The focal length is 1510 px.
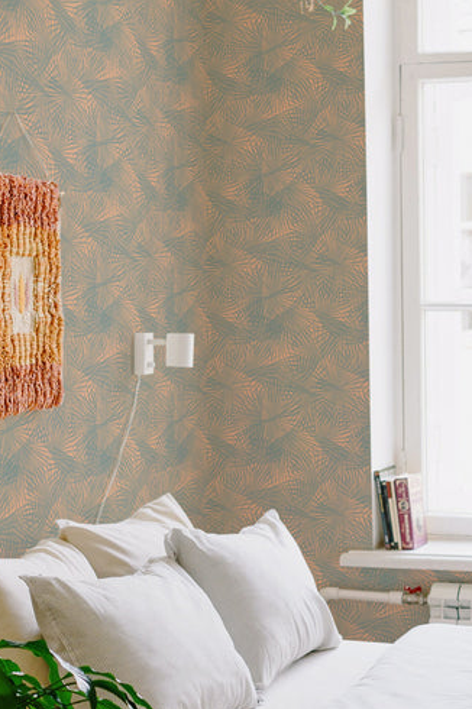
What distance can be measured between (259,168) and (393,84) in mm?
520

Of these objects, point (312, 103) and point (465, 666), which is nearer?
point (465, 666)

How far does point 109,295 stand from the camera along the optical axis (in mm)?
3854

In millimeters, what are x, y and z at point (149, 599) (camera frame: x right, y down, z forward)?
(-166, 472, 2909)

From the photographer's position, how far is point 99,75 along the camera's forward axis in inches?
149

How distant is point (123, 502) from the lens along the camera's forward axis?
393cm

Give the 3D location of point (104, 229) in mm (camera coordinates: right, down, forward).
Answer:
(-332, -317, 3826)

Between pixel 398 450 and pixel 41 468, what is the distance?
1.59 metres

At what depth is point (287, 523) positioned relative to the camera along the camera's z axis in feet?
14.9

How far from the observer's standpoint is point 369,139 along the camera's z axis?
446 cm

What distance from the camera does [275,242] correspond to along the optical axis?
4541 mm

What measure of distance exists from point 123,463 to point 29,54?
1.11 meters

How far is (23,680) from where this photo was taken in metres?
2.04

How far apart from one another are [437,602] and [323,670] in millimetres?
996

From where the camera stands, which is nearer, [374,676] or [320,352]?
[374,676]

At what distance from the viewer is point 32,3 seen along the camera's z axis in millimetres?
3432

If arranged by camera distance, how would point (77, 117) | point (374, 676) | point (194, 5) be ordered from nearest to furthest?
point (374, 676) → point (77, 117) → point (194, 5)

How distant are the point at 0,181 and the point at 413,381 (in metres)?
1.87

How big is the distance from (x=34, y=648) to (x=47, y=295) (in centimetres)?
149

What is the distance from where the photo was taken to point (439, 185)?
4720 millimetres

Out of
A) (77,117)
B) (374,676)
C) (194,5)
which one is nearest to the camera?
(374,676)

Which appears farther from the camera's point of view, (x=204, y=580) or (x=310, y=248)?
(x=310, y=248)

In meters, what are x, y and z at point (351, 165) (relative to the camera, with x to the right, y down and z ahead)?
(0.34, -0.56, 4.46)
